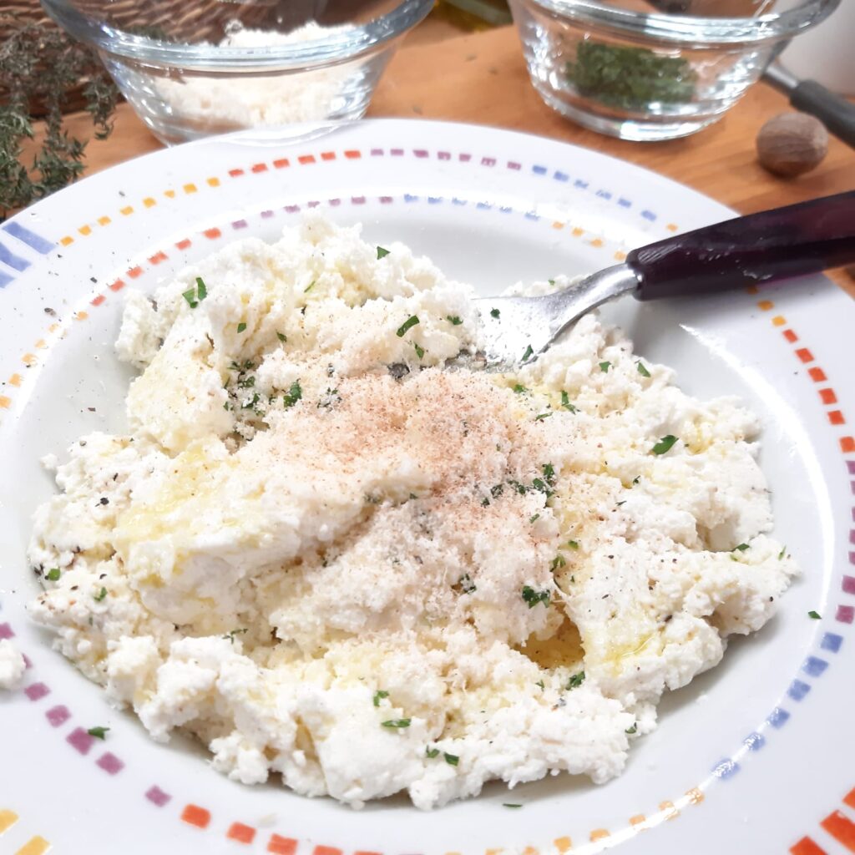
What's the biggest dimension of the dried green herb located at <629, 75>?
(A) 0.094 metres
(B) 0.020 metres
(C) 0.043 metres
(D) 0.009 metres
C
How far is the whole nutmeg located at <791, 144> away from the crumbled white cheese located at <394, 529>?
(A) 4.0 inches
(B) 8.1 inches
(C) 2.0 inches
B
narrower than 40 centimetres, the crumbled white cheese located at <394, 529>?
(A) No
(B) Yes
B
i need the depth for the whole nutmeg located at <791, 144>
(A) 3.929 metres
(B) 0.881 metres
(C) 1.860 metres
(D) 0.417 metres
D
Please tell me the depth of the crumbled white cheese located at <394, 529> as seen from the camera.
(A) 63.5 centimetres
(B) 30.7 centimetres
B
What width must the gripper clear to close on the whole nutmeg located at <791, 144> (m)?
0.021 metres.
